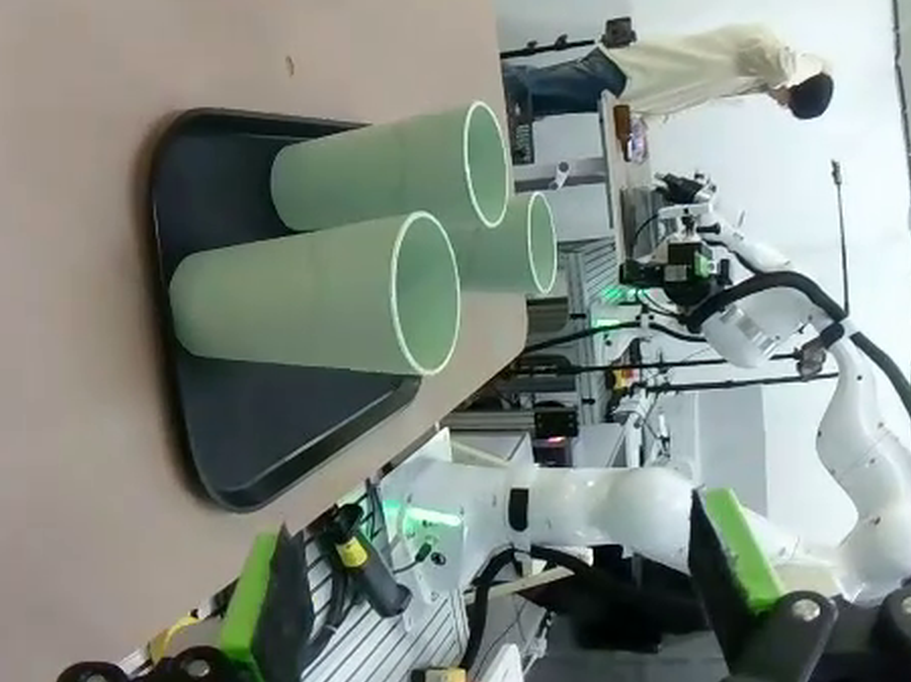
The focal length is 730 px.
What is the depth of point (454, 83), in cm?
96.8
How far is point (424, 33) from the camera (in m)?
0.88
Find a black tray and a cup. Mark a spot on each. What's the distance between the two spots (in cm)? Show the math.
Black tray: at (258, 423), depth: about 49.4 cm
Cup: at (361, 296), depth: about 35.1 cm
Gap across the image: about 14.6 cm
Depth gap = 49.4 - 35.1 = 14.3 cm
Total distance = sqrt(gap across the image^2 + depth gap^2) = sqrt(14.6^2 + 14.3^2) = 20.4 cm
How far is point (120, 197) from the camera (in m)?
0.38
